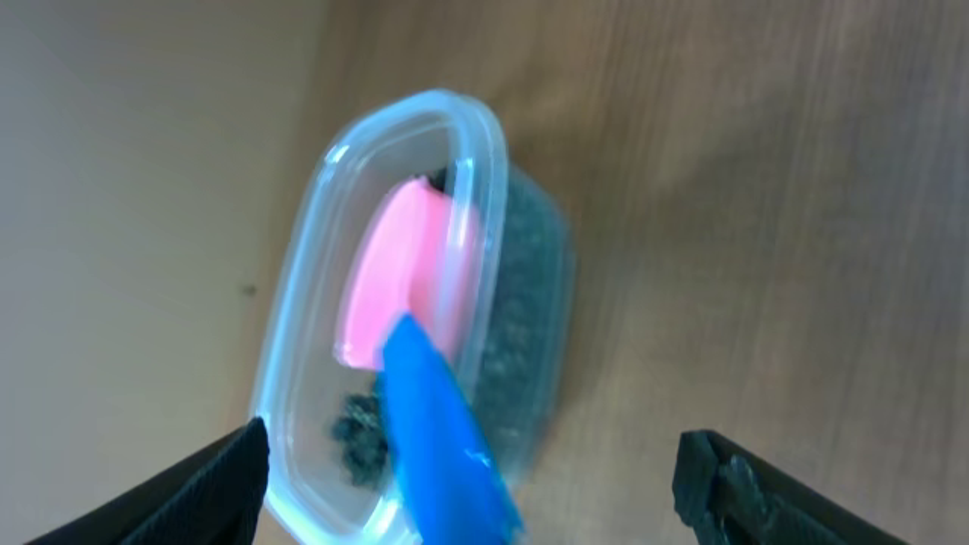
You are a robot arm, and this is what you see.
Please check if the fingers are aligned to the pink scoop within 2.1 centimetres. Reply YES or NO. NO
Looking at this photo, what's the depth of the pink scoop? In cm, please. about 19.2 centimetres
